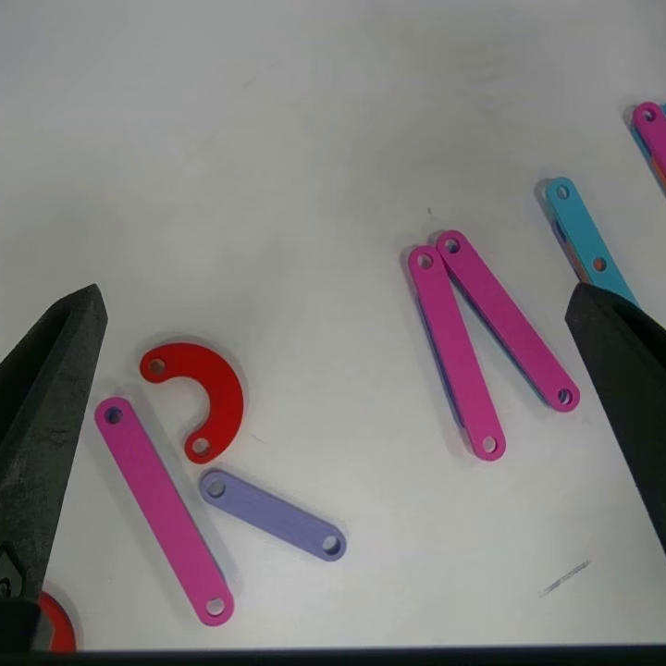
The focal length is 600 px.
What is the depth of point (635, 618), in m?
0.352
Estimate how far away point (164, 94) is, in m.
0.352
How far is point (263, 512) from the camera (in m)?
0.325
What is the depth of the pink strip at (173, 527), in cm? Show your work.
True span ~ 13.1 cm
Edges: (105, 400), (224, 622)
Span in the image = sqrt((224 - 105)**2 + (622 - 400)**2) = 252 px
Depth = focal length * true span / span in the image = 600 * 13.1 / 252 = 31.2 cm
